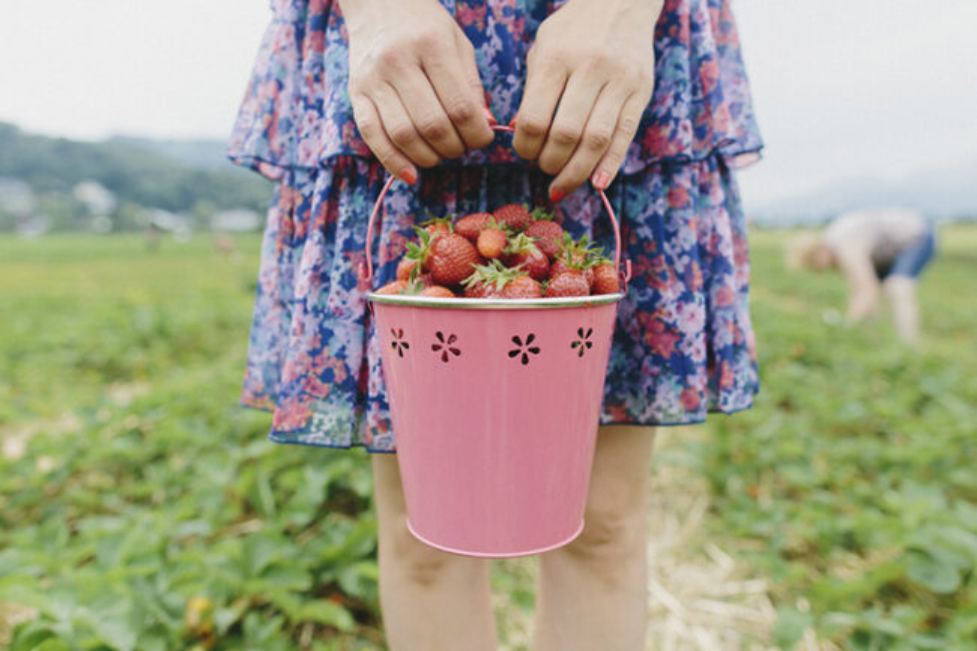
Query: Can you tell whether the metal bucket handle at <499, 128> is broader than 40 centimetres? True or false?
Result: False.
Query: Compare the bucket rim at <493, 301> with the pile of strawberry at <501, 260>: which one is closer to the camera?
Result: The bucket rim.
Query: Report the longest visible dimension of the pile of strawberry at <501, 260>. Use cm.
Result: 13.1 centimetres.
Query: Estimate the distance from the camera to the metal bucket handle at <499, 128>. Use cm.
Result: 50.5 centimetres.
